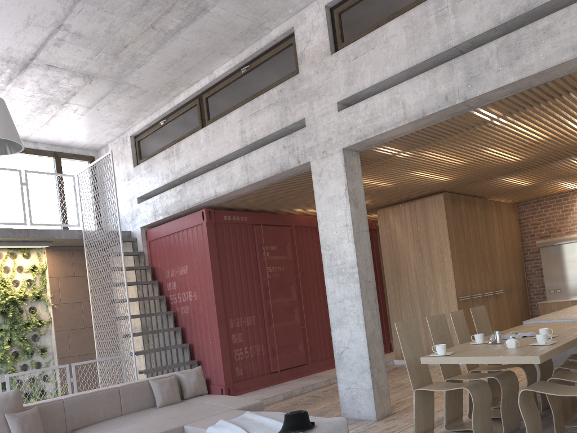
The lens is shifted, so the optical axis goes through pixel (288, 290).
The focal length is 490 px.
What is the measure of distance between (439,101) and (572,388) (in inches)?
118

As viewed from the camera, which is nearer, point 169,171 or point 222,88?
point 222,88

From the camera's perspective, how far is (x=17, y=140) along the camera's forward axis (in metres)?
3.96

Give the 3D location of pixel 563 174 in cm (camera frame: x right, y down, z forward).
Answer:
(514, -218, 923)

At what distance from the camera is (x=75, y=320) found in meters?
9.40

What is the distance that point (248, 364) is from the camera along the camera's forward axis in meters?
8.37

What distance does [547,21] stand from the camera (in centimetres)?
428

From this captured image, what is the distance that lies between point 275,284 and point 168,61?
399 centimetres

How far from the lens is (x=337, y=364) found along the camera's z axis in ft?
20.2

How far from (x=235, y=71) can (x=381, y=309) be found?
6.22 m

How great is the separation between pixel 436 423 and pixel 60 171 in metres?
8.34

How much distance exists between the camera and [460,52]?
5.01 meters

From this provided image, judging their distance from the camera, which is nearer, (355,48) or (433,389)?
(433,389)

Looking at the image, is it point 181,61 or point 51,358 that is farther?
point 51,358

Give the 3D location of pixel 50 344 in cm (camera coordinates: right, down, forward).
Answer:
(-443, 100, 920)

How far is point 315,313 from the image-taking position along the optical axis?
9733mm

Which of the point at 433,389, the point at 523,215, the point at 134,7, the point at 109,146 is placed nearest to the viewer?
the point at 433,389

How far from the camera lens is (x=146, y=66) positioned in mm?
7109

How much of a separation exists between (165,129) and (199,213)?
1.79 meters

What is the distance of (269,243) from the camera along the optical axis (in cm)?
899

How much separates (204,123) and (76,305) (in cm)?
431

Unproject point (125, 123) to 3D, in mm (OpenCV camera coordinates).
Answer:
(-2977, -3061, 9017)

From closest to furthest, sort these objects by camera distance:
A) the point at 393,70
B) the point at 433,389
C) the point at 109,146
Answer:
the point at 433,389 < the point at 393,70 < the point at 109,146
